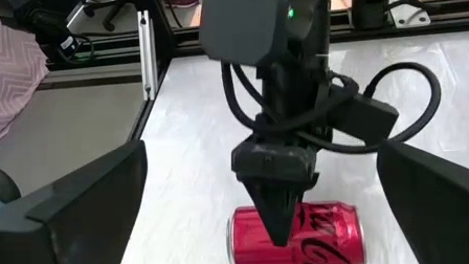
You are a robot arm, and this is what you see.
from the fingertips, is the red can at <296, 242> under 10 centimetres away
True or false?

false

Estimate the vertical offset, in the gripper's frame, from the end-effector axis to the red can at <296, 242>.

17.0 centimetres down

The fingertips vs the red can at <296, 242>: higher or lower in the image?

higher

